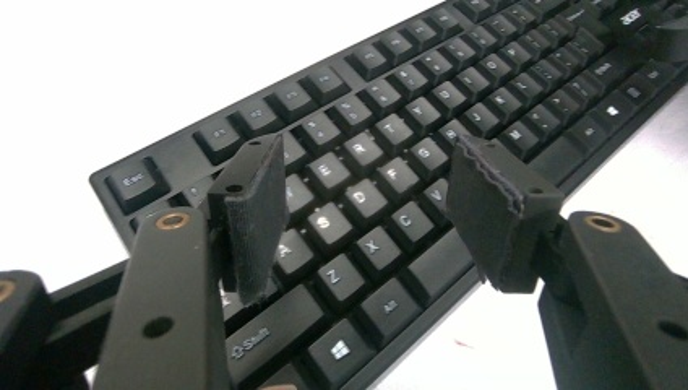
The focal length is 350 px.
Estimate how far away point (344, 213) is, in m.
0.14
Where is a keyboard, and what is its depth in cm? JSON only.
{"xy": [511, 72], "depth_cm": 19.0}
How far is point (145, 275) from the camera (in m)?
0.06
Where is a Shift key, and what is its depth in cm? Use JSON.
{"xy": [266, 338], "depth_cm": 11.9}
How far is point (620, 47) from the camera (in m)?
0.21
